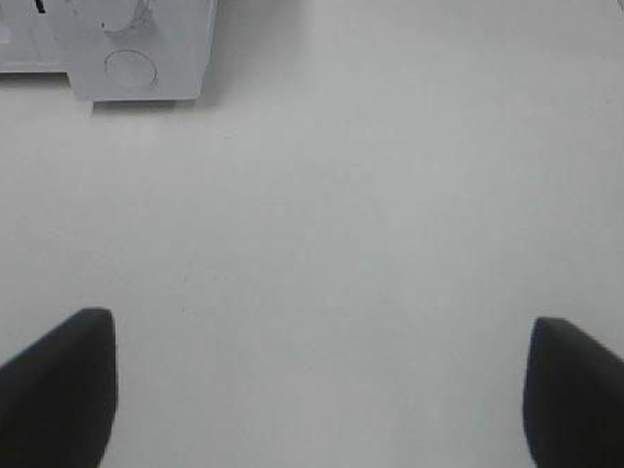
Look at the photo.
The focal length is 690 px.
What's the camera depth reading for the spot at pixel x=302, y=195?
A: 32.9 cm
B: 16.1 cm
C: 23.0 cm
D: 47.0 cm
Answer: D
What's the camera depth reading for the spot at pixel x=24, y=82?
A: 25.7 cm
B: 54.9 cm
Answer: B
What's the camera depth reading for the spot at pixel x=9, y=130?
A: 24.2 cm
B: 51.6 cm
Answer: B
What's the camera depth reading for the spot at pixel x=177, y=382?
A: 55.7 cm
B: 38.8 cm
Answer: B
What's the camera depth reading for the spot at pixel x=404, y=99?
A: 132.6 cm
B: 52.8 cm
C: 210.2 cm
D: 83.6 cm
Answer: B
What's the camera depth reading for the spot at pixel x=241, y=293?
A: 42.2 cm
B: 99.7 cm
C: 64.9 cm
D: 27.5 cm
Answer: A
Along the viewing direction, how far away is the spot at pixel x=348, y=332?
A: 40.4 cm
B: 102.4 cm
C: 64.3 cm
Answer: A
